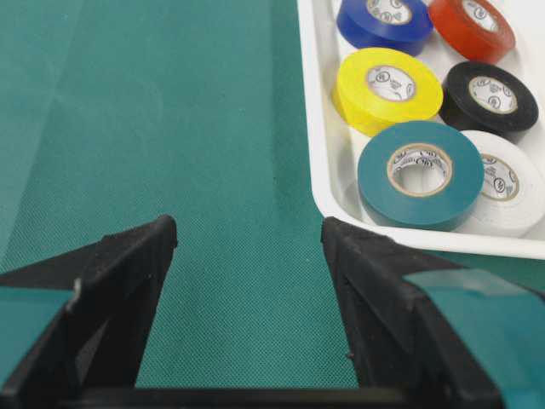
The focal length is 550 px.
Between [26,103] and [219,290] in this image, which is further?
[26,103]

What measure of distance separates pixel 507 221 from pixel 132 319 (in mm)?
266

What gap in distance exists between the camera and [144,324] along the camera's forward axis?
0.425ft

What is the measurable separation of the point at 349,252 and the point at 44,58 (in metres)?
0.31

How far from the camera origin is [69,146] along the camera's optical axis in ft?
1.07

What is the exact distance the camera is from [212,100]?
1.212 ft

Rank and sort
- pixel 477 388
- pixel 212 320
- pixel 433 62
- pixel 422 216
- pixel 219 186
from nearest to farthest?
pixel 477 388
pixel 212 320
pixel 422 216
pixel 219 186
pixel 433 62

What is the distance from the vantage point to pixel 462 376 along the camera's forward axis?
0.08 meters

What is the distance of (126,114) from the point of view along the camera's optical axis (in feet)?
1.14

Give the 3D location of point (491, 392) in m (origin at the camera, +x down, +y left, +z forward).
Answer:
(0.026, -0.032, 0.078)

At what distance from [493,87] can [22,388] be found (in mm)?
400

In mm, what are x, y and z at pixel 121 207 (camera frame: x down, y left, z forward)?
(-3, 82, 309)

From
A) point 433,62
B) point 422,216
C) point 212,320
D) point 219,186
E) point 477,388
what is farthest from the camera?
point 433,62

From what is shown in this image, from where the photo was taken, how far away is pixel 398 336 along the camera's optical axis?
9.7cm

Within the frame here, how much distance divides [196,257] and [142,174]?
64 mm

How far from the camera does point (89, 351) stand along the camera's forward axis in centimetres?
11.9

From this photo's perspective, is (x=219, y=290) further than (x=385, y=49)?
No

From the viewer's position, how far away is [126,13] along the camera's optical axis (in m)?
0.40

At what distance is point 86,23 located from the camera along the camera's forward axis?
1.278 feet

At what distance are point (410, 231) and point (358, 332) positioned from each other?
17.2 cm

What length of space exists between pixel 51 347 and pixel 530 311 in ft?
0.24

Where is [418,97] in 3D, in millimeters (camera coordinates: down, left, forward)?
(-77, -101, 374)
